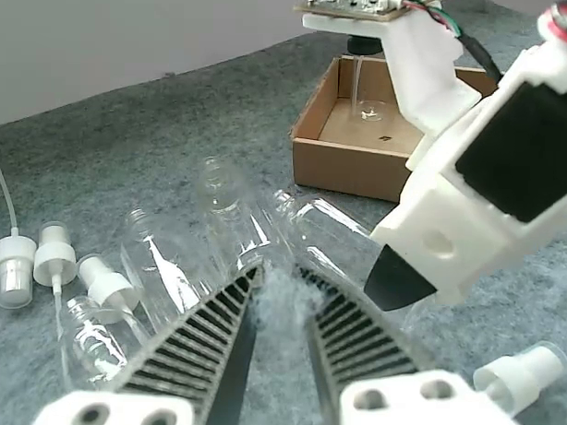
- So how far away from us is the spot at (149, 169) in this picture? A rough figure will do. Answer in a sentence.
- The range from the camera to the spot at (149, 169) is 34 cm.
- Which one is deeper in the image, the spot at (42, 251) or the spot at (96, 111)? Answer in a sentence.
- Between the spot at (96, 111) and the spot at (42, 251), the more distant from the lens is the spot at (96, 111).
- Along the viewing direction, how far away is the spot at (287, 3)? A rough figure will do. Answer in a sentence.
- The range from the camera to the spot at (287, 3) is 50 cm.
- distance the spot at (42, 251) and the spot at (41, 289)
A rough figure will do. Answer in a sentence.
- The distance of the spot at (42, 251) from the spot at (41, 289) is about 2 cm.
